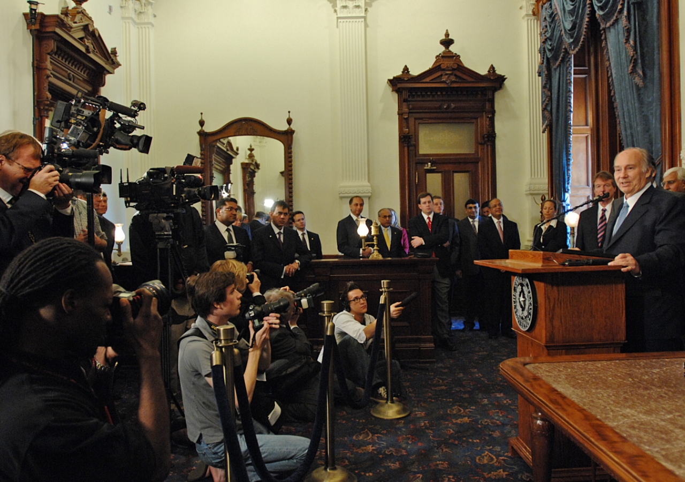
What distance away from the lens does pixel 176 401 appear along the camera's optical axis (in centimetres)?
324

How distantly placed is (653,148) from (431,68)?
4102mm

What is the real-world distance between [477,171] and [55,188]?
22.0ft

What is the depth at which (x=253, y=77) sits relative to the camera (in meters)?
8.04

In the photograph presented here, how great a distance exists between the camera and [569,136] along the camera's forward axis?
6.38 meters

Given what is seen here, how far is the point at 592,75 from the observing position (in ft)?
21.0

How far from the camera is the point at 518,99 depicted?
26.6ft

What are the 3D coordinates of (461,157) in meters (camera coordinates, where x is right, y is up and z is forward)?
(1.79, 1.27, 8.11)

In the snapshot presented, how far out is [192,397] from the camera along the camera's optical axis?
2.30 meters

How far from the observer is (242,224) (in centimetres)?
711

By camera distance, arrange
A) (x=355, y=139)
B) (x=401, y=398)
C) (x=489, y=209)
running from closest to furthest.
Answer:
1. (x=401, y=398)
2. (x=489, y=209)
3. (x=355, y=139)

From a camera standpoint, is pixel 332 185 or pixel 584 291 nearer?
pixel 584 291

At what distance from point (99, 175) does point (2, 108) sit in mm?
3190

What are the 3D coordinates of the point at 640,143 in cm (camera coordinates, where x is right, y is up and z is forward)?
(256, 83, 461)

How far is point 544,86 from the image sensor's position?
6660 mm

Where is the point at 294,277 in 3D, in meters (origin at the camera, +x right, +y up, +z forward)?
(-0.46, -0.34, 5.12)

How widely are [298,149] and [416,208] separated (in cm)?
198

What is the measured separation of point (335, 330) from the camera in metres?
4.14

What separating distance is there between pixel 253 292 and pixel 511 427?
1.78 meters

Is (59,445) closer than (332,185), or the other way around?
(59,445)

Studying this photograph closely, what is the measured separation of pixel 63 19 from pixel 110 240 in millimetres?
2774

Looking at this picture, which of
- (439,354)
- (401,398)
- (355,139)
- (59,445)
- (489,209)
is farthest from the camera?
(355,139)
